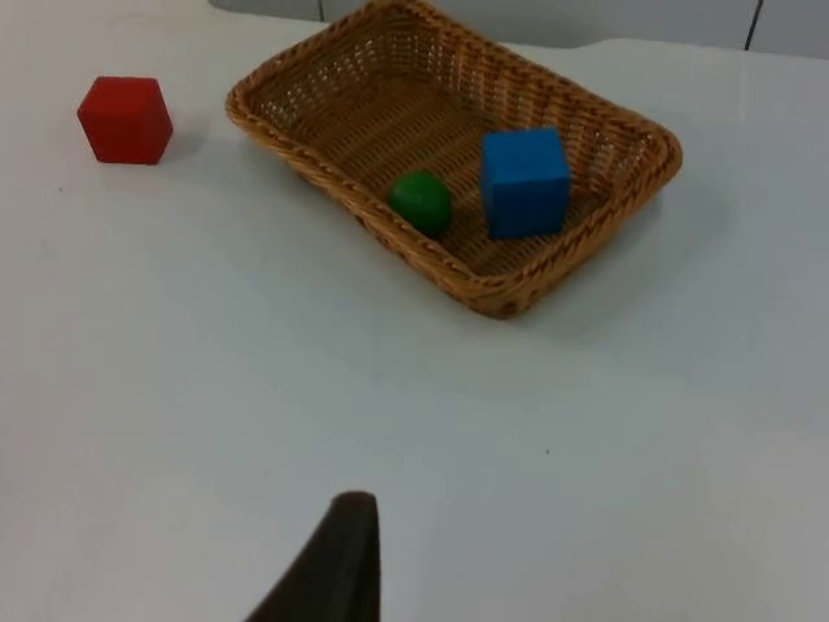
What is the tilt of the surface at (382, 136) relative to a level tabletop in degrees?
1
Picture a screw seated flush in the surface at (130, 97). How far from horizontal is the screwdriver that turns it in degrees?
90
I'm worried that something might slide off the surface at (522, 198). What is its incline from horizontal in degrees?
88
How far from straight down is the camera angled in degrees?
41
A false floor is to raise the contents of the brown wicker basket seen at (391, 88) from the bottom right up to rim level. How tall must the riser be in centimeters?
5.2
